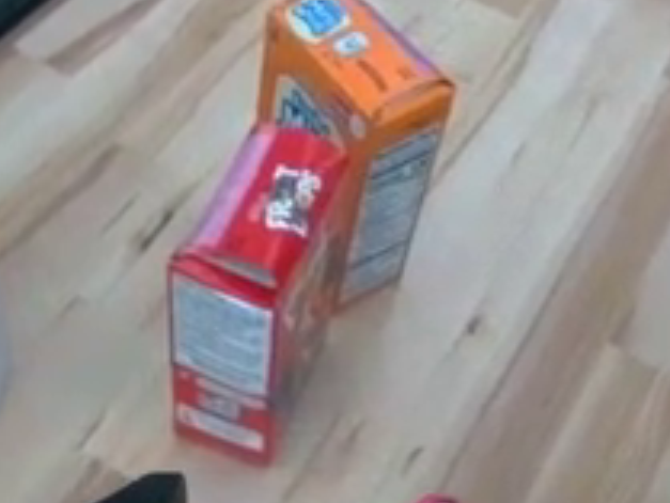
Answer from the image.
[request] Estimate the true distance between the spot at pixel (581, 370) and the spot at pixel (177, 494). (Unit: cm)
[reply] ~40.0 cm.
[request] How far is the spot at pixel (597, 491) from the spot at pixel (17, 139)? (Unit: cm)
[reply] ~32.8 cm.
[request] What's the depth of the spot at pixel (581, 370) in this frame? (Unit: cm)
[reply] ~48.1 cm.
[request] camera to the spot at pixel (270, 113) distance pls
(Unit: cm)
[reply] ~45.4 cm.
[request] Report the depth value at the spot at pixel (36, 254). (Unit: cm)
[reply] ~48.5 cm.
[request] Give me the range from the camera to the spot at pixel (597, 491). (Unit: cm)
[reply] ~44.3 cm.
